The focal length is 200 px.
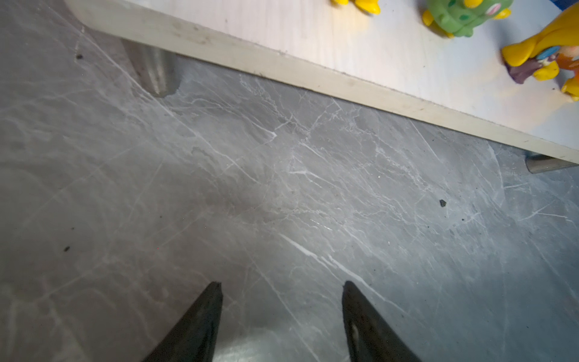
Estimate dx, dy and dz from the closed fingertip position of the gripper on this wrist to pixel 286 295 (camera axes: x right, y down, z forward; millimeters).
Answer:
(4, 20, 36)

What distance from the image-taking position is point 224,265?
0.12 m

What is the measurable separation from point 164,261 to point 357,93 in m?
0.14

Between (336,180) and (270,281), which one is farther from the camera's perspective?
(336,180)

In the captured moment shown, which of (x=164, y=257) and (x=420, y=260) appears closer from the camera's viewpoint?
(x=164, y=257)

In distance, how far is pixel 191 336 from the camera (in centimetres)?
6.4

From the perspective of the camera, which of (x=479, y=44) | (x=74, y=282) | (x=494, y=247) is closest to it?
(x=74, y=282)

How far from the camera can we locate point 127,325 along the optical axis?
0.329 feet

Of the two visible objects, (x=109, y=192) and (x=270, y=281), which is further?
(x=270, y=281)

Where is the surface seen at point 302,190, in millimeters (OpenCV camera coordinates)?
(15, 9, 150)

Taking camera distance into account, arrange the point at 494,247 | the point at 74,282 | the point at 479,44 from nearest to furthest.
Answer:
the point at 74,282 → the point at 479,44 → the point at 494,247

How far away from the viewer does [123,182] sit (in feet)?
0.37

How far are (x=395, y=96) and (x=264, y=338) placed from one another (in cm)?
15.1

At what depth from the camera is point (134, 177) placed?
11.4 cm

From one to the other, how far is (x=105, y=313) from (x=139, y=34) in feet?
0.39

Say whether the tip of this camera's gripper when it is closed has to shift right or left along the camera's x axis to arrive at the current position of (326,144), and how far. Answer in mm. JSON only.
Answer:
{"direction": "right", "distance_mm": 37}

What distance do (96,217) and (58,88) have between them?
6.9 cm

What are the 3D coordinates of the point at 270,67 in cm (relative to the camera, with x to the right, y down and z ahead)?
(-0.6, -4.6, 9.1)

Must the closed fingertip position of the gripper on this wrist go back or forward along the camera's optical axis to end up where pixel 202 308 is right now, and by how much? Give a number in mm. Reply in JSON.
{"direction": "back", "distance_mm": 18}

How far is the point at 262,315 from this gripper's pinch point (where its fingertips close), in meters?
0.04

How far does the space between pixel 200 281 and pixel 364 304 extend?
87 millimetres

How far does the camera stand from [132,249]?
0.11m

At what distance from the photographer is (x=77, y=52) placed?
0.380 feet

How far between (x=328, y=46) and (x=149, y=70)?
0.09m

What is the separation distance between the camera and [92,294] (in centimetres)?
9.8

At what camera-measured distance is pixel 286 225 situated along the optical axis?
0.14 m

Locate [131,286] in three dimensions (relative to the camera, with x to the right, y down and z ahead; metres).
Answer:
(-0.077, 0.052, 0.104)
